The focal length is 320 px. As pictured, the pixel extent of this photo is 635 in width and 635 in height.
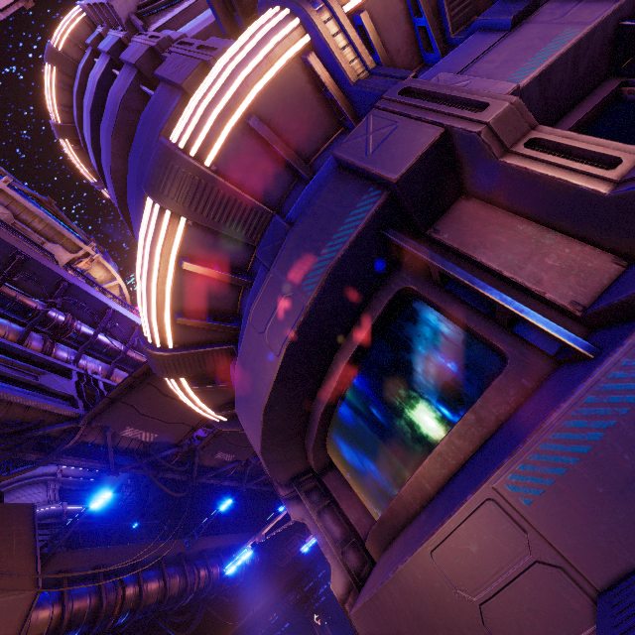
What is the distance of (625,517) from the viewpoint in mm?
1347

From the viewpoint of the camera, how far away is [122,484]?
33.8 meters

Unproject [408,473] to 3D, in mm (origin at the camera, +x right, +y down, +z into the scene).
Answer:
(808, 1391, 2826)

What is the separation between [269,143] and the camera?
10.6 ft

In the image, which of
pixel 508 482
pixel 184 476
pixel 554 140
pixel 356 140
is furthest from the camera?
pixel 184 476

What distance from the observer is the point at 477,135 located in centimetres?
211

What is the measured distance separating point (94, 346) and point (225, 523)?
839 inches

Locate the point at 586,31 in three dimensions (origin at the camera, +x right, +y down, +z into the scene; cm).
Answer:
(232, -246, 273)

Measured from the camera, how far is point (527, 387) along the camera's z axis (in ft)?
6.82

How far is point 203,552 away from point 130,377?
1538 cm

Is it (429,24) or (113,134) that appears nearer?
(429,24)

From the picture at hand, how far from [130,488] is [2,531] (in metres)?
29.1

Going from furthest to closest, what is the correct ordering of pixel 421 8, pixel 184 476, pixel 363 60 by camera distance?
pixel 184 476 → pixel 421 8 → pixel 363 60

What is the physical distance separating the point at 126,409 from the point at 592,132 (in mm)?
11464

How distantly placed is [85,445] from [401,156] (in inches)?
548

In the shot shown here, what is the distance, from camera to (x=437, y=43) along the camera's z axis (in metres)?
3.35

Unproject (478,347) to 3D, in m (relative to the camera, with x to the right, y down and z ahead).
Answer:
(1.28, 0.24, 2.51)

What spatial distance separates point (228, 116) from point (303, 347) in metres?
2.32

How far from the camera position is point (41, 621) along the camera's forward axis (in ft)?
34.2

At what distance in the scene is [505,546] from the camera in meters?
1.62

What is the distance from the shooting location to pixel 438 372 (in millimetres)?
2637

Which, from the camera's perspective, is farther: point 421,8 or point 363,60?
point 421,8

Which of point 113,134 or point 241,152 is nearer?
point 241,152
